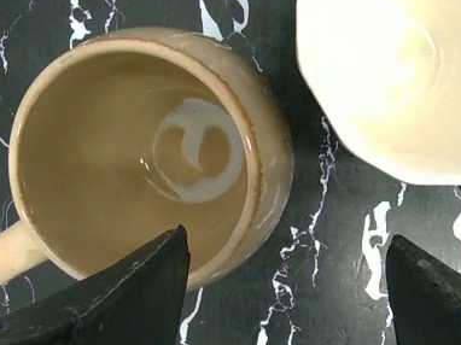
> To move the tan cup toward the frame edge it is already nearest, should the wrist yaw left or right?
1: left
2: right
2
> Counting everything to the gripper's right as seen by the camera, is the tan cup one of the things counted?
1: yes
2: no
2
